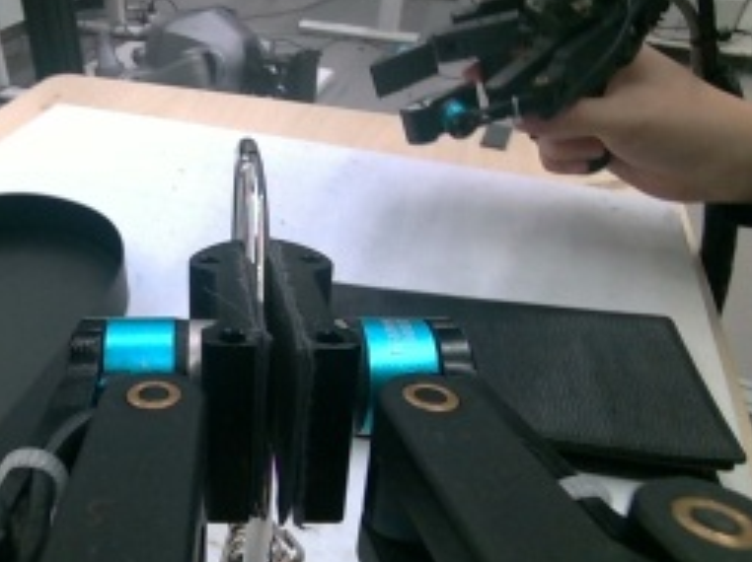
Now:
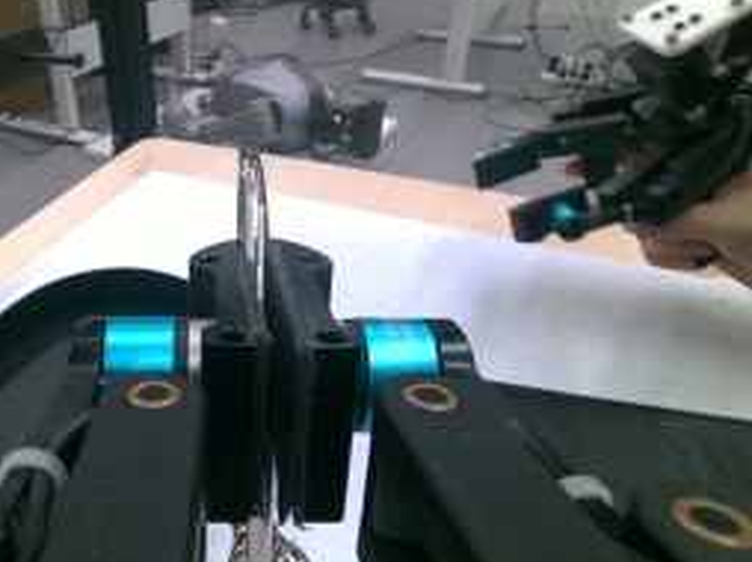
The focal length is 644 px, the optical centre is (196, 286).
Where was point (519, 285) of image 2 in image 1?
[423, 200]
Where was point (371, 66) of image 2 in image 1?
[308, 17]
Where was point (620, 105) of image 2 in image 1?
[515, 2]
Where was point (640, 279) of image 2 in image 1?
[541, 191]
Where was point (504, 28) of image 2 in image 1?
out of view
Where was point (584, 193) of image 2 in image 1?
[475, 89]
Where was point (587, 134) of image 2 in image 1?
[483, 35]
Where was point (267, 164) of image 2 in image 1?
[180, 96]
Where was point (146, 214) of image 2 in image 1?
[47, 145]
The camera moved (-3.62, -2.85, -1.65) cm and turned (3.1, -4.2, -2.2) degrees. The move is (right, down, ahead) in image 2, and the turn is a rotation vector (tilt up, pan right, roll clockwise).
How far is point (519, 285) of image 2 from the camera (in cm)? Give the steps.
In image 1: (423, 200)
Lens distortion: small
Without the rotation = (423, 200) rotated by (-3.1, 4.2, 2.2) degrees = (479, 243)
Shift in y = 243 - 285 = -42 px
Pixels from centre = 243 - 286 = -43 px
Depth = (focal length * move down - pixels from centre * move ahead) / shift = (644 * (-2.85) - (-43) * (-1.65)) / (-42) = (-1835.4 - 70.95) / (-42) = -1906.35 / (-42) = 45.4 cm
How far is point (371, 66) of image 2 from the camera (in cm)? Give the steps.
In image 1: (308, 17)
Lens distortion: small
Without the rotation = (308, 17) rotated by (-3.1, 4.2, 2.2) degrees = (364, 58)
Shift in y = 58 - 66 = -8 px, too small to triangulate
Depth ≈ 280.5 cm
